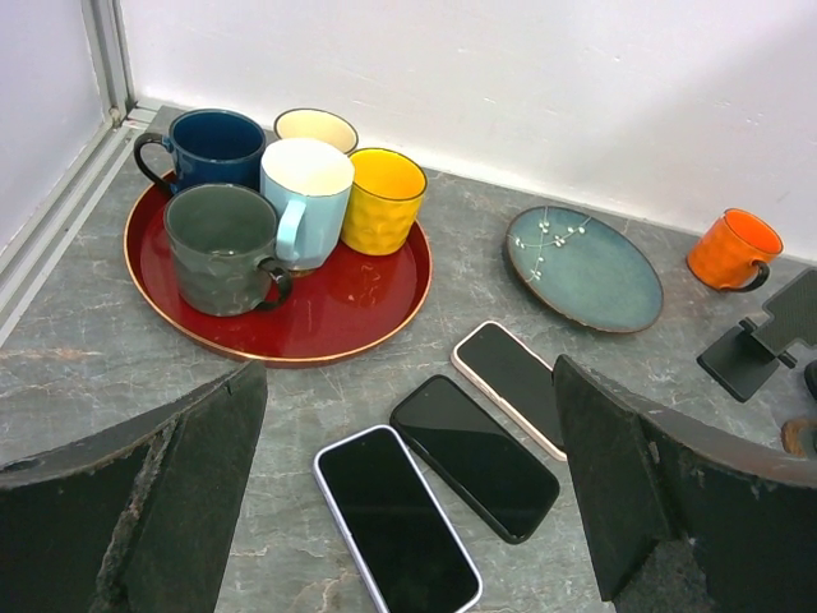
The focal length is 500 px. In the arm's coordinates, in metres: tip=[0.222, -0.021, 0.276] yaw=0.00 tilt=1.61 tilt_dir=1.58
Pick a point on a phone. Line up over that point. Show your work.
Phone: pixel (415, 565)
Going straight down, the gripper lands at: (309, 586)
Gap right in the image ≈ 0.073 m
Gap up in the image ≈ 0.017 m
Image right, in the arm's axes = (cos(yaw), sin(yaw)) = (cos(0.00), sin(0.00)) = (1.000, 0.000)
Image up, in the arm's axes = (-sin(yaw), cos(yaw)) = (0.000, 1.000)
Move = gap right × image right + gap up × image up = 0.073 × (1.000, 0.000) + 0.017 × (0.000, 1.000) = (0.073, 0.017) m
Target = tip + move = (0.222, -0.021) + (0.073, 0.017) = (0.295, -0.004) m
Length of the move = √(0.073² + 0.017²) = 0.075 m
Lined up before moving (within 0.02 m)? 0.075 ≥ 0.02, so no
